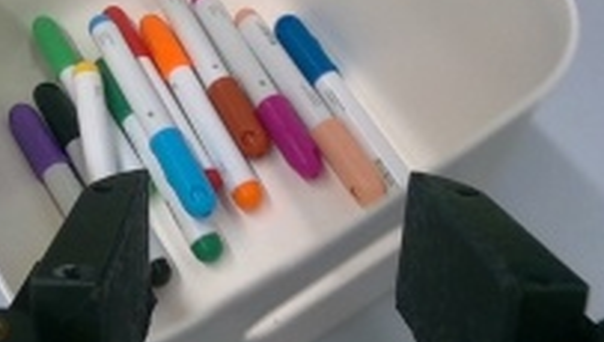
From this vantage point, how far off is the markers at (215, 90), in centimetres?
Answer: Approximately 33 centimetres.
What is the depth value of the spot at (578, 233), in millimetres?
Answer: The spot at (578, 233) sits about 317 millimetres away.
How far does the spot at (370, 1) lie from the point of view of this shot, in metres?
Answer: It's about 0.30 metres away.
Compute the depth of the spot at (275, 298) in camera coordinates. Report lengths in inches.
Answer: 7 inches or so.
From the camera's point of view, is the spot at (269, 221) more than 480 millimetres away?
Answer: no
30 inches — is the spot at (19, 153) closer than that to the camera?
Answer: yes
